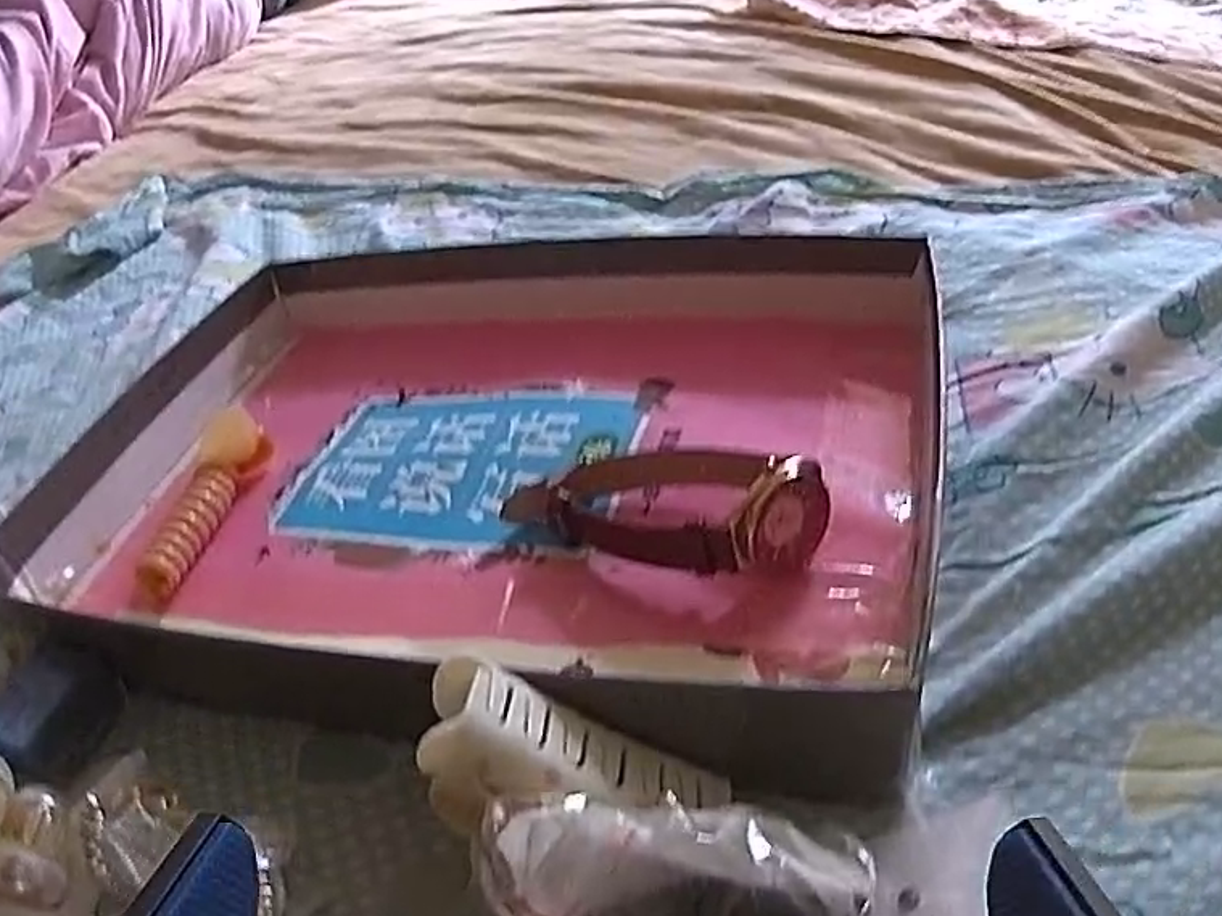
If a box is put right beside the white comb-toothed clip on its right-hand side in the picture, is it horizontally closer to the watch than the white comb-toothed clip is?
Options: no | yes
Answer: yes
If the white comb-toothed clip tows the watch behind it, which way is the pair heading in the image, left or right?
Options: right | left
Answer: left
